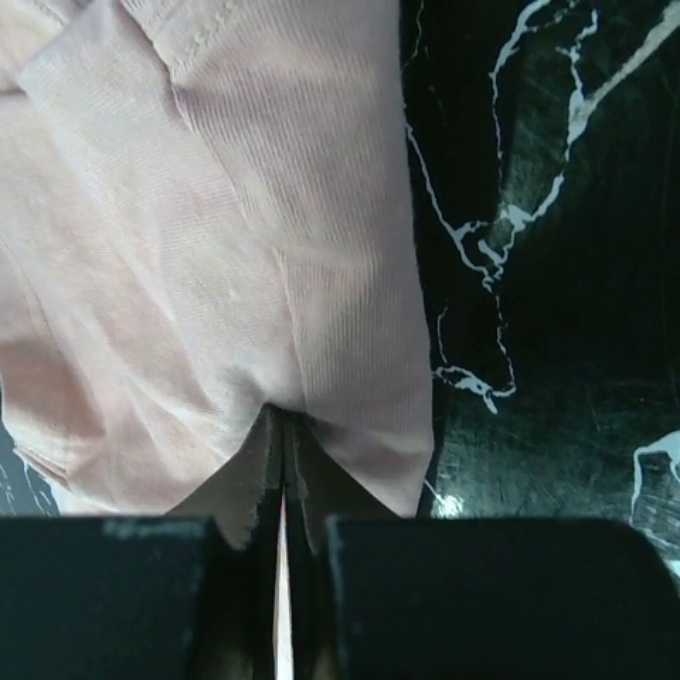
With respect to the fingers, the pink cloth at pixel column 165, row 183 is located on the left.
The along-axis distance from the fingertips to the pink cloth works out to 22 mm.
